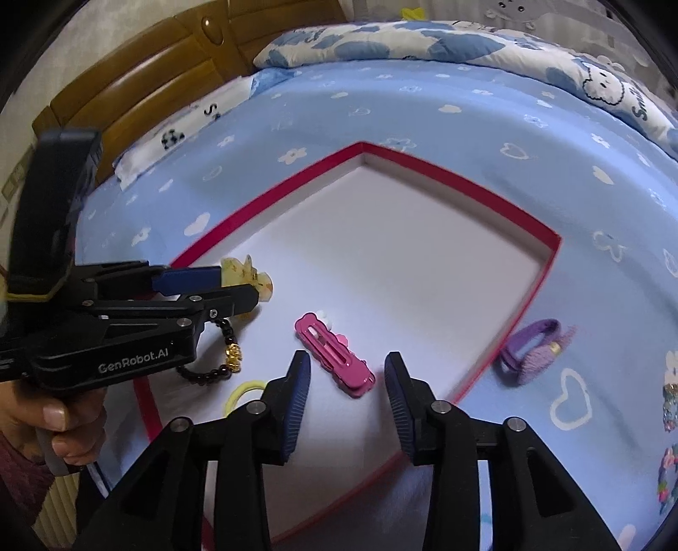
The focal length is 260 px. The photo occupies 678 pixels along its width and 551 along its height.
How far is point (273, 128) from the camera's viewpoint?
39.5cm

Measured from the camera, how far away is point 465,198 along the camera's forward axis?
7.36 inches

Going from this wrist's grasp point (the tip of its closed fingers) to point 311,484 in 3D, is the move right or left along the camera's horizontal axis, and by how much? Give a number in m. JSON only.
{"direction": "left", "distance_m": 0.018}

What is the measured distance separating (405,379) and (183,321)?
3.69 inches

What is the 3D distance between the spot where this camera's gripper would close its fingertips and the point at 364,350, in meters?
0.022

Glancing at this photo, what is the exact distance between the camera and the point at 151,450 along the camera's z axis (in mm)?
45

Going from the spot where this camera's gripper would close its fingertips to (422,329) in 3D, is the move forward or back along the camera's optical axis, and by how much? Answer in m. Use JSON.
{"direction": "forward", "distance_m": 0.019}

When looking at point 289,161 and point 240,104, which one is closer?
point 289,161

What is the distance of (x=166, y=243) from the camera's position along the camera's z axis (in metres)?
0.263

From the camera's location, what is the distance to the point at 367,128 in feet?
1.016

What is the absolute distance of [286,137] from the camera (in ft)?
1.158

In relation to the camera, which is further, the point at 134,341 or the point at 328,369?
the point at 328,369

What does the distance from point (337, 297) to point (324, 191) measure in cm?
12.4

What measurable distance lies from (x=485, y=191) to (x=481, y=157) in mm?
100

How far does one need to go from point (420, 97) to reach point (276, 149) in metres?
0.267

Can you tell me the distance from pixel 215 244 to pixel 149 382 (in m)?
0.133

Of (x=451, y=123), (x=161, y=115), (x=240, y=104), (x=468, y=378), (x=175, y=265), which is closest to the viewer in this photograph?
(x=468, y=378)

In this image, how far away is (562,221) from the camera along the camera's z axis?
163mm

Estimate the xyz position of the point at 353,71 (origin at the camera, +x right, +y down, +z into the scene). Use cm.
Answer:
(2.6, -62.6, 55.2)

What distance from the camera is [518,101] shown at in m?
0.309

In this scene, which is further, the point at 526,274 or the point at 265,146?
the point at 265,146

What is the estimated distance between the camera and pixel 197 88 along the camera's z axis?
0.744 m

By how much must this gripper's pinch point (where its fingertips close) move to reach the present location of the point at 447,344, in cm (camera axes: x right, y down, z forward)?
(5.8, -0.5, 1.0)

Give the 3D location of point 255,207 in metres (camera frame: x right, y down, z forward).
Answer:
(-0.079, -0.073, 0.214)

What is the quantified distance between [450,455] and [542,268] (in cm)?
16.0

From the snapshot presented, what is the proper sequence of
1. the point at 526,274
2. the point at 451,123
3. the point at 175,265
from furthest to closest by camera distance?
1. the point at 451,123
2. the point at 175,265
3. the point at 526,274

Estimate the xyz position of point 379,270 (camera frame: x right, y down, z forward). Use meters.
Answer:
(0.024, -0.014, 0.178)
